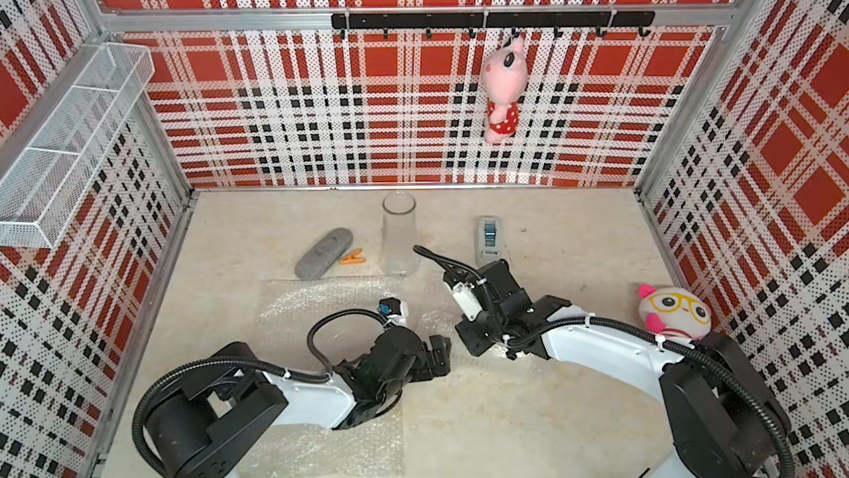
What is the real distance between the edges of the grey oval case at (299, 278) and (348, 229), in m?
0.163
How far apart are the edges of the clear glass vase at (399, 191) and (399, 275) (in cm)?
21.2
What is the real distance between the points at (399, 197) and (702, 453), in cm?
63.5
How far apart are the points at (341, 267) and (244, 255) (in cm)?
22.7
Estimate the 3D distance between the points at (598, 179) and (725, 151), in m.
0.319
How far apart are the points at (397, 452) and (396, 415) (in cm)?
6.3
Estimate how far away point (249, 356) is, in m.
0.514
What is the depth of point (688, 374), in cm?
46.6
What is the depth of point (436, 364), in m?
0.818
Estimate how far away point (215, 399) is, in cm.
52.5
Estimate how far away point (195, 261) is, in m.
1.102
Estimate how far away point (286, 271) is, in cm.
108.4
